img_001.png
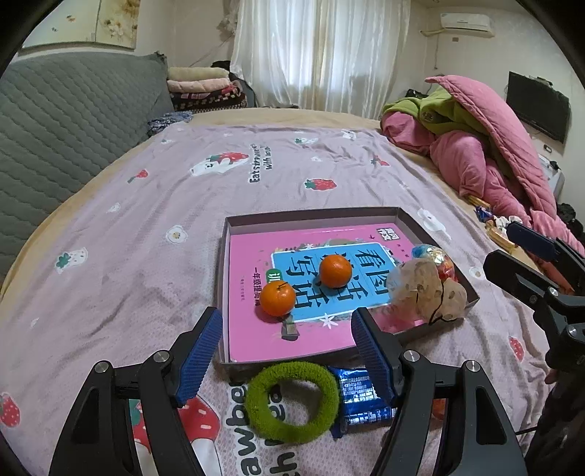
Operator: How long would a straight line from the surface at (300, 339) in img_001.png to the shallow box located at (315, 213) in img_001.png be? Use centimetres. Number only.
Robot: 20.7
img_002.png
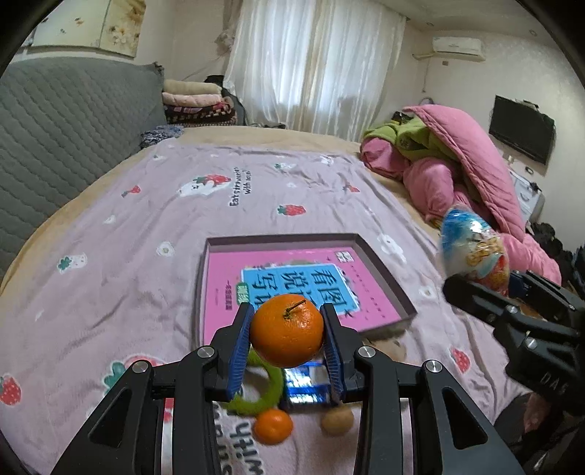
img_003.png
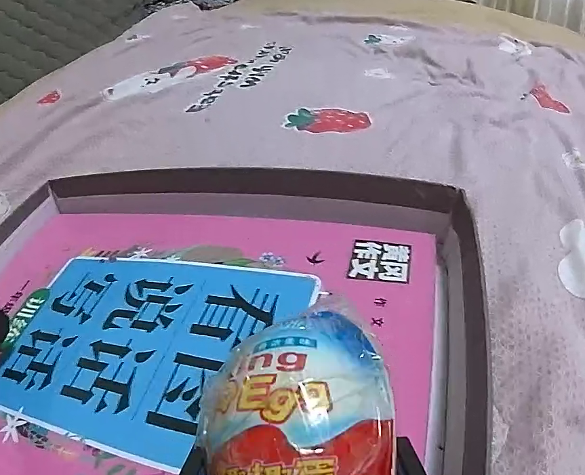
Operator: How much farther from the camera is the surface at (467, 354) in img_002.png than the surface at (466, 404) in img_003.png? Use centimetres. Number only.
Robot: 13.6
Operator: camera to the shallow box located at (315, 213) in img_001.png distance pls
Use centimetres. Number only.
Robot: 35.5
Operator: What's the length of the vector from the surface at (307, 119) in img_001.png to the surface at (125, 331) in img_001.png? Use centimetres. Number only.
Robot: 127.7
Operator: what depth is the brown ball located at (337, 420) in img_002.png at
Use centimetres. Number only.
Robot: 18.5
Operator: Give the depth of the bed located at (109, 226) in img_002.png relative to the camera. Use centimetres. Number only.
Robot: 39.7
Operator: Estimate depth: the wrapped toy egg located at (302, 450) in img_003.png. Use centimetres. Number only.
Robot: 7.8
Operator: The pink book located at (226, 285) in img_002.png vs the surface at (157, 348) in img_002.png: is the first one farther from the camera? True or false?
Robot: True
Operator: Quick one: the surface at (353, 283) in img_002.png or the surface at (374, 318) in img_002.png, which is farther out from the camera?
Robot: surface at (353, 283) in img_002.png
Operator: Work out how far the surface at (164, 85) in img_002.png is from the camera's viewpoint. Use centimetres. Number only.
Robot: 124.1
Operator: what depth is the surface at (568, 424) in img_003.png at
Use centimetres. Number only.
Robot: 13.2
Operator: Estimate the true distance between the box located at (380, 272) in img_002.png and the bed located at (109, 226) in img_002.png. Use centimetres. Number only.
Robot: 58.7
